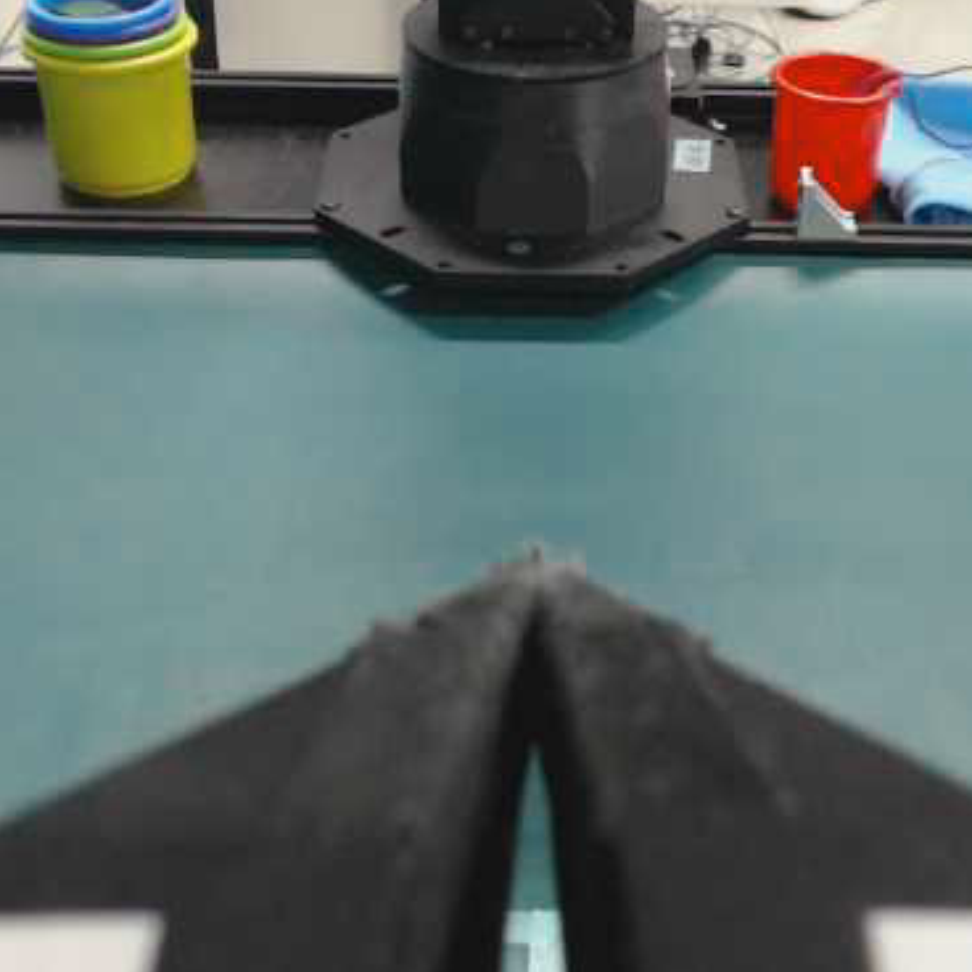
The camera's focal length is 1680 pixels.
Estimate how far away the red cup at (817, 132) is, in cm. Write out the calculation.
Physical size: about 5.4 cm
Edge pixels: (771, 130), (882, 137)
Apparent size = sqrt((882 - 771)^2 + (137 - 130)^2) = 111 px
Depth = focal length * physical size / apparent size = 1680 * 5.4 / 111 = 81.7 cm
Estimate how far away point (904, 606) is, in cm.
58.7
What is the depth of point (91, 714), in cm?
54.0
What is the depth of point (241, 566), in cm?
60.9
